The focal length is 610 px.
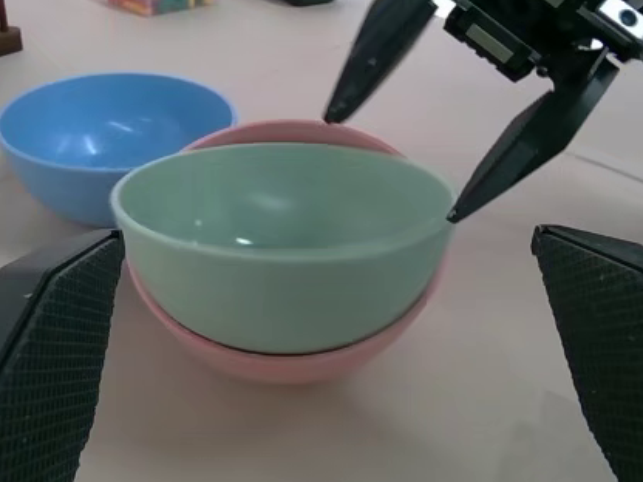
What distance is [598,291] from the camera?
0.087 metres

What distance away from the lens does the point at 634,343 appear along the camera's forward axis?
79 mm

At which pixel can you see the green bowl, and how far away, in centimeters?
(280,234), 30.0 centimeters

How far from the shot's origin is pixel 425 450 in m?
0.236

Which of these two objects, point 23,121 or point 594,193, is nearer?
point 23,121

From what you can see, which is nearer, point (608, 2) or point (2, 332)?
point (2, 332)

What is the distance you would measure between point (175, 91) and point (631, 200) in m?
0.304

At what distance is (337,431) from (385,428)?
1.9 cm

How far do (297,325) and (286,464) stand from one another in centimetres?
5.3

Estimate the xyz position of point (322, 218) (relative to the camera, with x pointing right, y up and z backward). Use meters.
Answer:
(0.000, 0.011, -0.297)

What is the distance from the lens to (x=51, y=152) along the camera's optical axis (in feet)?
1.141

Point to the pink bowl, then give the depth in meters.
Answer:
(280, 363), 0.218 meters

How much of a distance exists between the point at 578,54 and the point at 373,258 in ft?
0.323

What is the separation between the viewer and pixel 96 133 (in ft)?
1.226

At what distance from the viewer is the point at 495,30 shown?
21.8cm

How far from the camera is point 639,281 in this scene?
0.077 meters

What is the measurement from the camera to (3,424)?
6.0cm

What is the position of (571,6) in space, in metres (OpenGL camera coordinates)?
(0.081, 0.077, -0.200)
